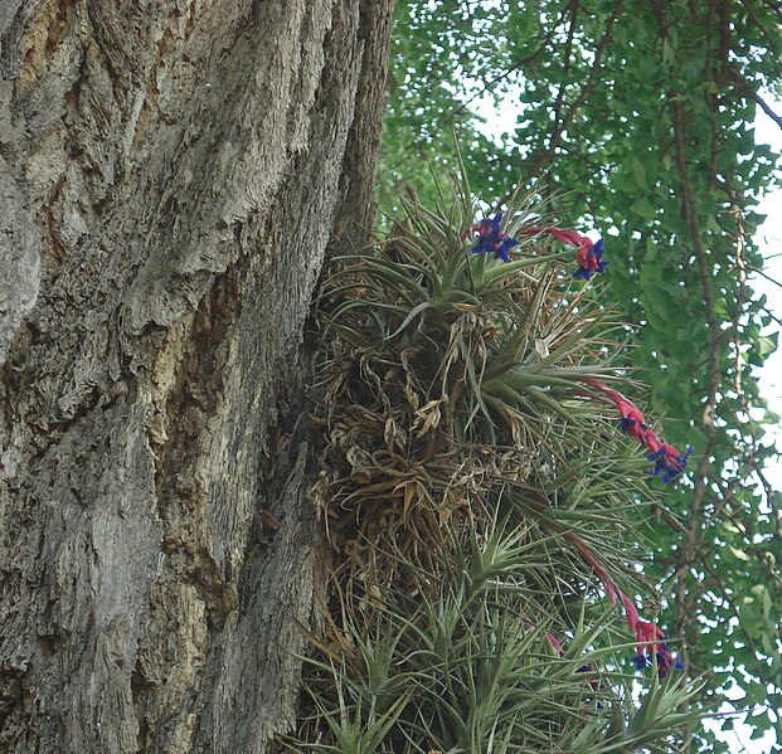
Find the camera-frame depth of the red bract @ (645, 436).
1.528 meters, roughly.
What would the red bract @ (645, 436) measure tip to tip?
It's 0.120 meters long.
